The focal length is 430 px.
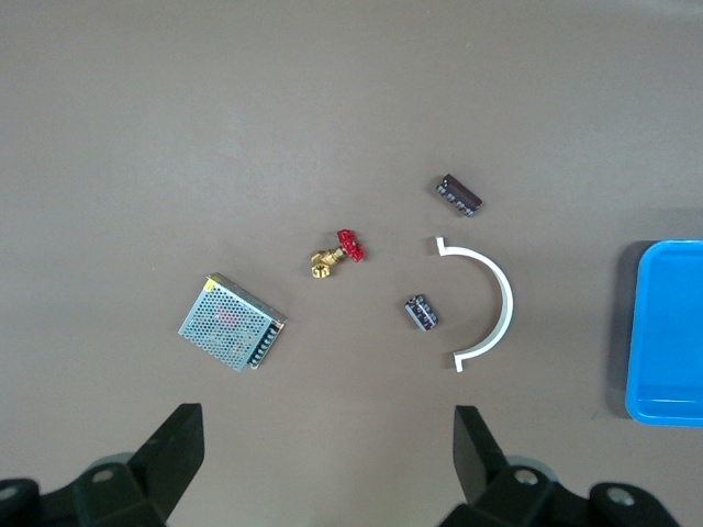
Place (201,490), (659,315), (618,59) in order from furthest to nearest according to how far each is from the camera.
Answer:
(201,490) → (659,315) → (618,59)

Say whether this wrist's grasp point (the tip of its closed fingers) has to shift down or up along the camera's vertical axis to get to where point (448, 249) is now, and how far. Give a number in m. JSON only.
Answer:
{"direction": "up", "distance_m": 0.088}

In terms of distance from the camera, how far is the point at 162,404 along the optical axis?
26.87 inches

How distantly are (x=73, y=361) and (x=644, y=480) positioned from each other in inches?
36.02

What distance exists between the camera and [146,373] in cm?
67.7

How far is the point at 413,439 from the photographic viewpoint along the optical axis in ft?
2.169

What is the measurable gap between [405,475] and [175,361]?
407mm

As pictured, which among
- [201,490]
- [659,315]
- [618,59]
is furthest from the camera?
[201,490]

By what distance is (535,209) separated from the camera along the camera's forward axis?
1.965ft

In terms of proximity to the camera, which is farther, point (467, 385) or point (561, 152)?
point (467, 385)

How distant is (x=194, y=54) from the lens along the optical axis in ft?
1.969

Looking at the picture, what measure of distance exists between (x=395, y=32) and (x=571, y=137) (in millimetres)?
281

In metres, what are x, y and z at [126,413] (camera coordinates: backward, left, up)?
(-0.689, 0.372, -0.237)

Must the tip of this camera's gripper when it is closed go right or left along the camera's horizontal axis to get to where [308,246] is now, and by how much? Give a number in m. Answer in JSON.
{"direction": "left", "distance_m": 0.059}

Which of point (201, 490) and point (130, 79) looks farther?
point (201, 490)

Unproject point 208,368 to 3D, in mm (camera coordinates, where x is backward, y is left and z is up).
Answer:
(-668, 231, -158)

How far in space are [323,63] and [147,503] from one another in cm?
60.2

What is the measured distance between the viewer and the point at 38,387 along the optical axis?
693mm

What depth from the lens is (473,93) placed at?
58.2 centimetres

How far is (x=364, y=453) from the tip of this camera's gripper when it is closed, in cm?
55.7

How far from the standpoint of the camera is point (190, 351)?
66.6cm

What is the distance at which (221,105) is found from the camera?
608 mm

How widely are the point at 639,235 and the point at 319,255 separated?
45.3 cm

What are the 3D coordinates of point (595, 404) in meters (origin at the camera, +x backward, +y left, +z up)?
(-0.633, -0.361, -0.205)

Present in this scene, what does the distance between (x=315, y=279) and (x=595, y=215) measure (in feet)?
1.343

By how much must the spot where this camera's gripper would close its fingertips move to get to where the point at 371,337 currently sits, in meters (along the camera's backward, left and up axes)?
(-0.478, -0.036, -0.042)
